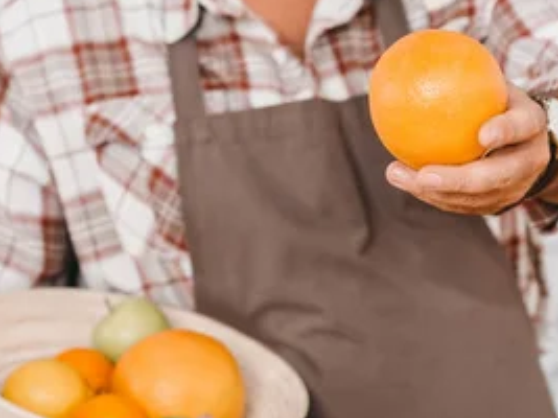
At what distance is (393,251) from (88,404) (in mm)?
339

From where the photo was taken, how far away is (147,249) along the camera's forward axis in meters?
1.35

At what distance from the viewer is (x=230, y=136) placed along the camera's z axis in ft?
4.27

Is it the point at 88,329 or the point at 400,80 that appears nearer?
the point at 400,80

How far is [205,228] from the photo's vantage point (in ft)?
4.27

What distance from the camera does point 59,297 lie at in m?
1.30

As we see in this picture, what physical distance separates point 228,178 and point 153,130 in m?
0.09

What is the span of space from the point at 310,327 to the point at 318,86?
0.22m

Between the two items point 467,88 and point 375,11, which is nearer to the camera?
point 467,88

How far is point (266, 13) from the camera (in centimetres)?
139

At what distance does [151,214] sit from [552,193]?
1.24 ft

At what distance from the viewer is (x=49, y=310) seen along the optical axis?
4.21 ft

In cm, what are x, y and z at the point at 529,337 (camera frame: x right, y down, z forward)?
(21, 11, 130)

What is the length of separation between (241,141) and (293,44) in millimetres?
132

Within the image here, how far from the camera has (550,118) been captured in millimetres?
1045

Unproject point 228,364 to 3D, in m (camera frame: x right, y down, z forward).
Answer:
(-0.04, 0.11, 1.11)

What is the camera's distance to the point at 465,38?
101 cm

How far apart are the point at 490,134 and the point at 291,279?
373mm

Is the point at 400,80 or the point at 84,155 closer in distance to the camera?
the point at 400,80

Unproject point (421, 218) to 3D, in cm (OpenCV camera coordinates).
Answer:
(12, 1, 132)

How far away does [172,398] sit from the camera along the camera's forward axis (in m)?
1.08
